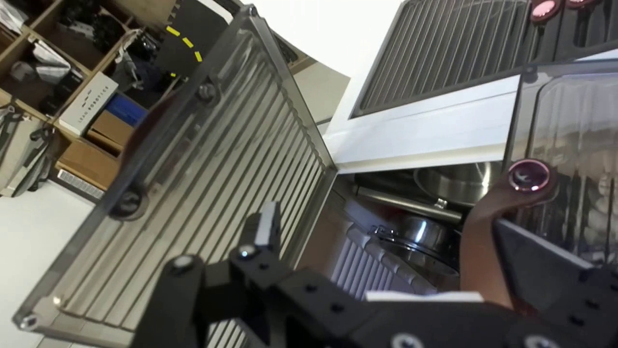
[request] Say the depth of the point at (55, 284). Answer in millimetres. No need to be exact.
[reply] about 150 mm
[request] What is the depth value of the swung-out door @ (208, 183) in millimetres? No need to be exact.
[reply] about 225 mm
[request] between the point at (398, 17) and the point at (259, 76) which is further from camera
[reply] the point at (398, 17)
[request] Range to the point at (513, 48) in millimetres? No need to be exact.
[reply] about 298 mm
[request] Going by depth from the camera, is the point at (169, 271) the nearer one relative to the point at (218, 24)? Reply YES or NO.
[reply] YES
[request] From where this photo was taken, how far away is the point at (490, 229) in millimetres? No need to be exact.
[reply] about 147 mm
[request] How far is the point at (513, 48) located from the swung-out door @ (208, 183) in millimetres? No need to be exact.
[reply] about 271 mm
[request] Give an estimate of the distance between the point at (398, 17) and the point at (218, 24). Answer in millimetres. No need to be exact.
[reply] about 1472 mm
